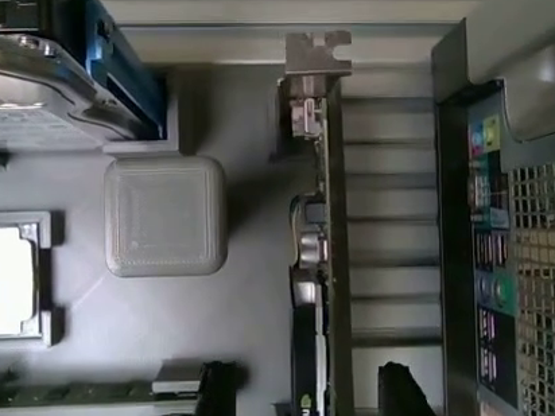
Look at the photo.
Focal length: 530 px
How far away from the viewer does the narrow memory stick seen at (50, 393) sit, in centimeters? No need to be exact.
25 cm

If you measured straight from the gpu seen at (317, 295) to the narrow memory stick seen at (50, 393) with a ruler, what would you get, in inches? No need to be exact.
6 in

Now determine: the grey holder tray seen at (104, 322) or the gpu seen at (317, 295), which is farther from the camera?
The grey holder tray

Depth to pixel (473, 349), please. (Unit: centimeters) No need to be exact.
26 cm

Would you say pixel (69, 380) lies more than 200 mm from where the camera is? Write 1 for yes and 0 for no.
1

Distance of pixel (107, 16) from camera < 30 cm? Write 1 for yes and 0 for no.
1

